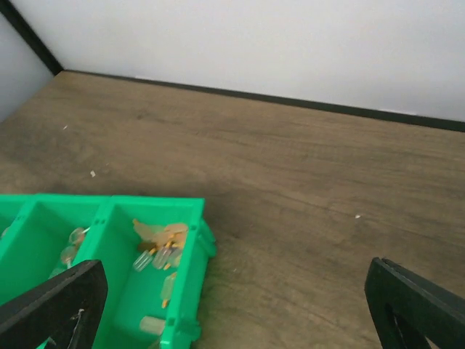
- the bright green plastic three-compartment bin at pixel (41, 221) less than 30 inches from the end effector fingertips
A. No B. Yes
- B.
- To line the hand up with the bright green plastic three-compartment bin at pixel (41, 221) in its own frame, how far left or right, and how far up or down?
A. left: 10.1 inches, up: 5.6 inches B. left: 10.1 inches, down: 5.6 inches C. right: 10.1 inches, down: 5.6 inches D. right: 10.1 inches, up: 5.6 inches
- B.
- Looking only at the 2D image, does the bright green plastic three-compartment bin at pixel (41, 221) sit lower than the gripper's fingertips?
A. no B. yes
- A.
